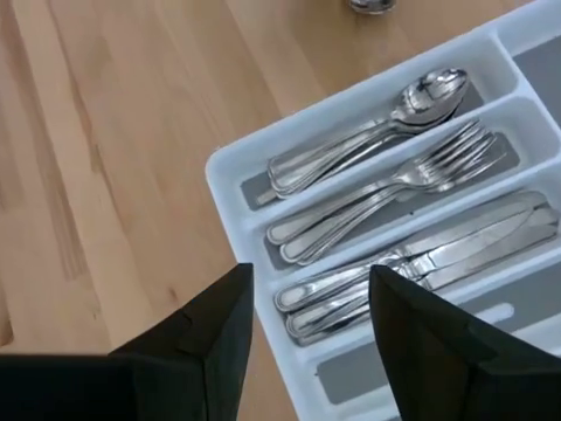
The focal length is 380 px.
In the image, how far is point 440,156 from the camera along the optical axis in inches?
12.27

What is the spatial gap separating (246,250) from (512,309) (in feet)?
0.71

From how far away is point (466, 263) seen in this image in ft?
0.98

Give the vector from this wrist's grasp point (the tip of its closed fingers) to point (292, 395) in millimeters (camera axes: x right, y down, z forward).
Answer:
(-1, 113, 158)

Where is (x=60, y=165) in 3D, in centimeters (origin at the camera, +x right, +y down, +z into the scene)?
(-23.2, -4.7, 39.4)

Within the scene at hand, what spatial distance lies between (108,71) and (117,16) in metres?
0.07

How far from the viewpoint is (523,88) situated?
29.1 centimetres

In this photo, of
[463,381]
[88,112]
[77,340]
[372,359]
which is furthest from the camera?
[88,112]

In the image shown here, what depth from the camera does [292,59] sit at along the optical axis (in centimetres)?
38.0

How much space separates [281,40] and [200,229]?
0.687 feet

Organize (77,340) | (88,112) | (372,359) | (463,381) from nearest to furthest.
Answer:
(463,381) → (372,359) → (77,340) → (88,112)

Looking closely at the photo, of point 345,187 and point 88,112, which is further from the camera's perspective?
point 88,112

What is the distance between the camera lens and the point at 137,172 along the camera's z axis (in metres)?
0.38

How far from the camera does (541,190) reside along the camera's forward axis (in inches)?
11.89

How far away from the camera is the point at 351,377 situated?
302 mm

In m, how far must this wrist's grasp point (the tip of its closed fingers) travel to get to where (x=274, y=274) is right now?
0.22

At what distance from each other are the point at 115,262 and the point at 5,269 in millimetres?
122

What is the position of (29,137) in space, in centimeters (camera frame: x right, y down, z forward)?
(-27.5, -8.0, 40.8)

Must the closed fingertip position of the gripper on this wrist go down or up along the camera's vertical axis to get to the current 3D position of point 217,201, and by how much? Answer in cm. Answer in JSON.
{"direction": "up", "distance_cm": 2.6}

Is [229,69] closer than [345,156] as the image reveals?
No

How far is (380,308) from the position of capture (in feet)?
0.32

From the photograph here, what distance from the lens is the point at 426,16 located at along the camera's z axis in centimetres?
36.7

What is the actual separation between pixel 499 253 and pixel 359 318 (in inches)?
4.85

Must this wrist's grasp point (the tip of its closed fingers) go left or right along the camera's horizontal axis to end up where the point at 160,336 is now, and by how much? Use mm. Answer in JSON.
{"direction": "left", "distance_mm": 30}

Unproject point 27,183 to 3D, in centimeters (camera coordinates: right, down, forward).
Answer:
(-26.9, -2.9, 39.6)

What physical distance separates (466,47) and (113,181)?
0.35 metres
